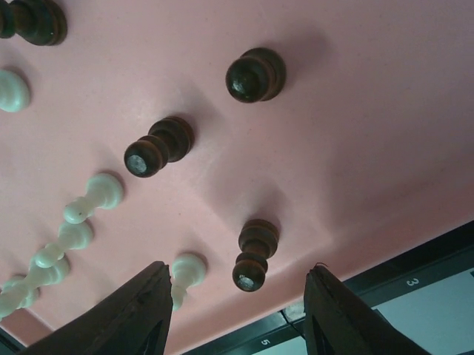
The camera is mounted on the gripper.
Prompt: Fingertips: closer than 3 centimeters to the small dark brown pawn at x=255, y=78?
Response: No

